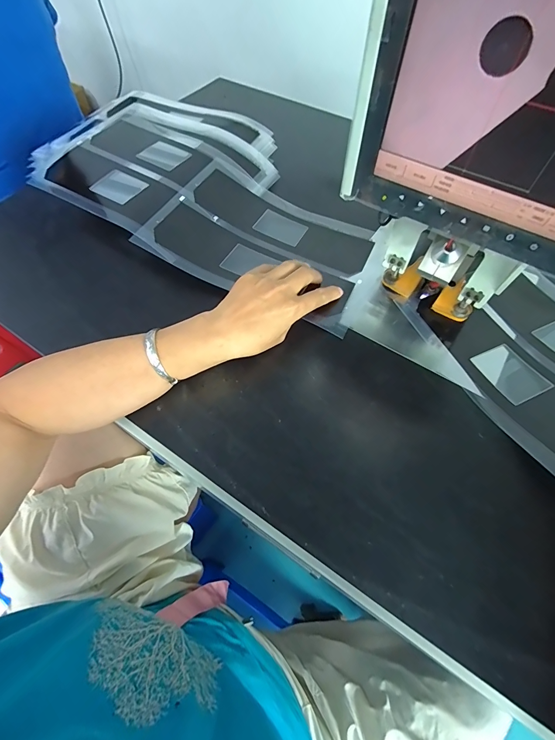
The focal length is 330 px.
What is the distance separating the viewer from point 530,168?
0.218 metres

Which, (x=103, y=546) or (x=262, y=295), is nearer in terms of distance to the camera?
(x=262, y=295)

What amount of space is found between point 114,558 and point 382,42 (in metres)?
0.554

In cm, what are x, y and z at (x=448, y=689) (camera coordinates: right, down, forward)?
(22.6, 42.3, 44.0)

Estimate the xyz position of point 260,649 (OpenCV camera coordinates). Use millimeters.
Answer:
(-22, 355, 422)

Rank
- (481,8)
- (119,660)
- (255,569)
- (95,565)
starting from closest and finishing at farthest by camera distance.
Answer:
1. (481,8)
2. (119,660)
3. (95,565)
4. (255,569)

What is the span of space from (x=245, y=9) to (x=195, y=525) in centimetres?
167.5

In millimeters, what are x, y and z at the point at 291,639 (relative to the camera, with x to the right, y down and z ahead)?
(22, 426, 525)

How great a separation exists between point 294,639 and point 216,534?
1.701 ft

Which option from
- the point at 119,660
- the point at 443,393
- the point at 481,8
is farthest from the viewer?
the point at 443,393

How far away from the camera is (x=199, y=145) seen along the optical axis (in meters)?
0.509

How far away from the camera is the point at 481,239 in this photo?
0.866ft

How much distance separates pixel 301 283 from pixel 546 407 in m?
0.282

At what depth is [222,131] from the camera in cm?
54.4

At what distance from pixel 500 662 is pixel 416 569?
76mm

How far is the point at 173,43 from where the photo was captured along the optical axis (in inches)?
48.57

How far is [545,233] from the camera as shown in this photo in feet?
0.782

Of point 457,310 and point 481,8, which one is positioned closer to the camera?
point 481,8

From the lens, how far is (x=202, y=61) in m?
1.283

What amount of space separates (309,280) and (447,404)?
0.202 meters

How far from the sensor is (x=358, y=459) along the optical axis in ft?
1.062

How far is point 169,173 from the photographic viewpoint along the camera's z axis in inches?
18.53

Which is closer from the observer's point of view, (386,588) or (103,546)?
(386,588)
